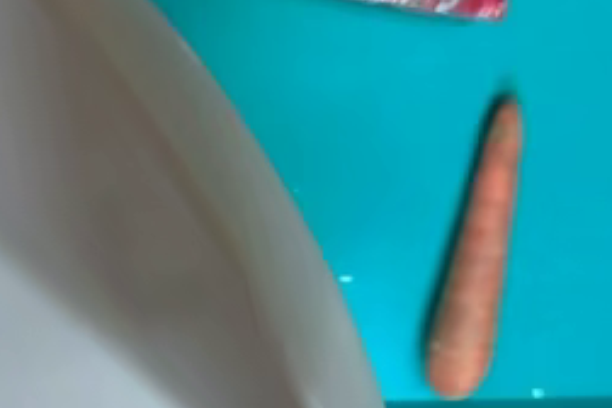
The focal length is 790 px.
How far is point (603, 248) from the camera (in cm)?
35.7
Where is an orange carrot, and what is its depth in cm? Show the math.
Position in the image: (462, 333)
Endpoints: (452, 396), (501, 103)
Size in the image = sqrt((501 - 452)^2 + (396 - 103)^2) = 297 px
Physical size ≈ 12.5 cm
Depth = focal length * physical size / size in the image = 790 * 12.5 / 297 = 33.2 cm
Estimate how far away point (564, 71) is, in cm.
32.4
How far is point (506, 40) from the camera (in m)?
0.32
